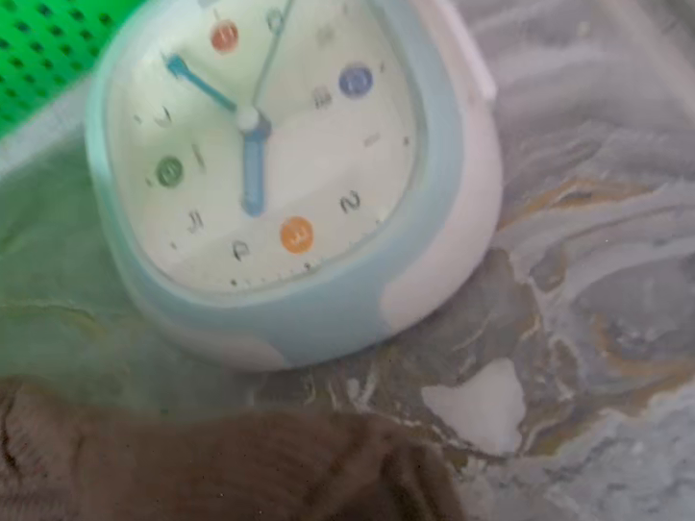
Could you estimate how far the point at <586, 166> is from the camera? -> 0.175m.
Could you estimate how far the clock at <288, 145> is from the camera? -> 0.157m.
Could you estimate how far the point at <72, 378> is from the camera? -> 0.192m.
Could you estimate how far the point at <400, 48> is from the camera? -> 0.153m.
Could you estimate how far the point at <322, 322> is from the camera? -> 0.153m.
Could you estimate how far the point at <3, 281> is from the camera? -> 0.201m.
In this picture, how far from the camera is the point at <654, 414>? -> 0.167m.
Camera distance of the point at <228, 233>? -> 0.156m.
